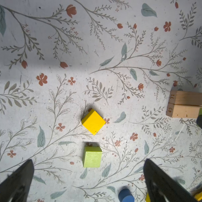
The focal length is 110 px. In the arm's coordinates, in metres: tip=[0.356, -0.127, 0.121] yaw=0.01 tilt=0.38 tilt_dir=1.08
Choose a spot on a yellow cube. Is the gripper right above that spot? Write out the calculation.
Yellow cube: at (93, 122)
Going straight down, the gripper lands at: (75, 123)
Offset right in the picture ≈ 0.029 m
Offset up in the picture ≈ 0.006 m
Picture right, in the arm's axes = (cos(yaw), sin(yaw)) = (cos(0.01), sin(0.01)) = (1.000, 0.010)
Picture up, in the arm's axes = (-sin(yaw), cos(yaw)) = (-0.010, 1.000)
Move = offset right * picture right + offset up * picture up = 0.029 * (1.000, 0.010) + 0.006 * (-0.010, 1.000) = (0.029, 0.006) m
Target = tip + move = (0.356, -0.127) + (0.029, 0.006) = (0.385, -0.121) m
Distance to move = sqrt(0.029^2 + 0.006^2) = 0.030 m
Lined up (within 0.02 m)? 0.030 >= 0.02, so no
